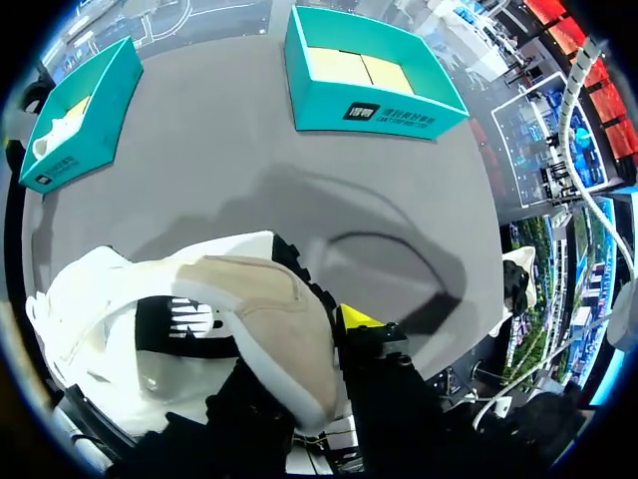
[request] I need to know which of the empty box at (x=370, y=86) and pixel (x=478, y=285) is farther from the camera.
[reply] pixel (x=478, y=285)
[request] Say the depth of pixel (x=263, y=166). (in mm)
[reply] about 349 millimetres
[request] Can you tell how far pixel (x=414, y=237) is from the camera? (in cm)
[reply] about 41.4 centimetres
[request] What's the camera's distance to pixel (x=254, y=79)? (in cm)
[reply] about 36.4 centimetres
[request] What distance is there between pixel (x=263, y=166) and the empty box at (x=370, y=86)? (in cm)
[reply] about 22.3 centimetres
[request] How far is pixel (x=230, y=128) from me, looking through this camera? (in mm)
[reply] about 340 millimetres
